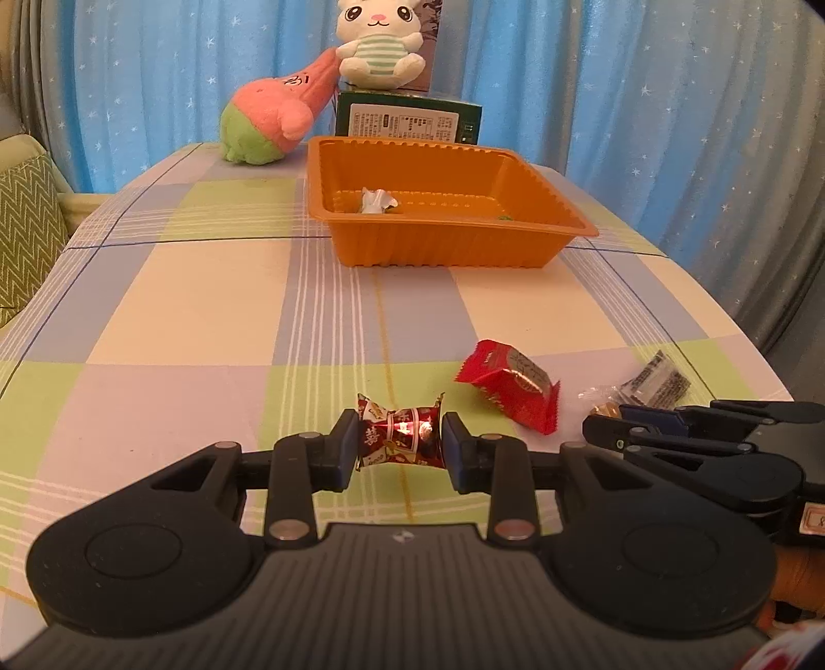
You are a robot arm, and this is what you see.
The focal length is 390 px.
> What horizontal direction, left or right, takes the red foil candy at 508,378 to the white plush rabbit at 382,38 in this picture?
[A] right [B] left
B
> I need the image direction: is the white plush rabbit at 382,38 up or down from the red foil candy at 508,378 in this shot?
[A] down [B] up
B
> Considering only width, is the red foil candy at 508,378 narrow enough to pass between fingers opened to 0.05 meters?
[A] Yes [B] No
A
> Which direction, right or left, would a robot push the red foil candy at 508,378 to get it to the pink-green plush at 270,115?
[A] left [B] right
A
> If someone slid the pink-green plush at 270,115 over to the red foil candy at 508,378, would it travel up or down in the frame?
[A] down [B] up
A
> Taking the red foil candy at 508,378 as the reference point, is the green box at 362,112 to the right or to the left in the picture?
[A] right [B] left
B
> Moving the pink-green plush at 270,115 so it sits at the red foil candy at 508,378: farther from the camera, or closer to the camera?
[A] farther [B] closer
B
